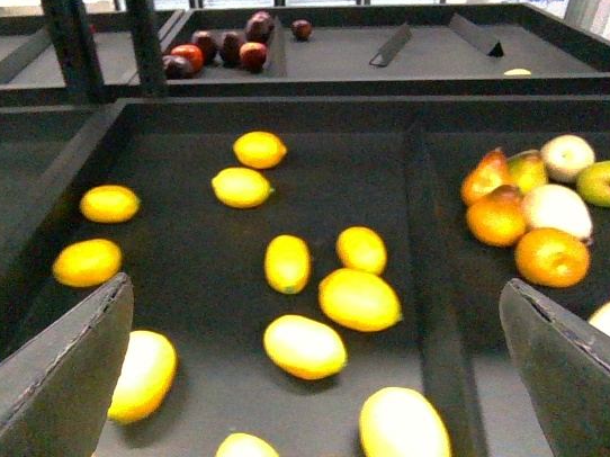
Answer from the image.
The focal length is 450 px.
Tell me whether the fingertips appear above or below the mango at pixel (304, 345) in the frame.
above
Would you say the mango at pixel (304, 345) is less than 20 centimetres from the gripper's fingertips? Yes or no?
no
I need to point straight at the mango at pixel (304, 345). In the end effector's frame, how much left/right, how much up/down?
right 1.7 centimetres; down 29.8 centimetres
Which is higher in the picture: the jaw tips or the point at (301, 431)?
the jaw tips
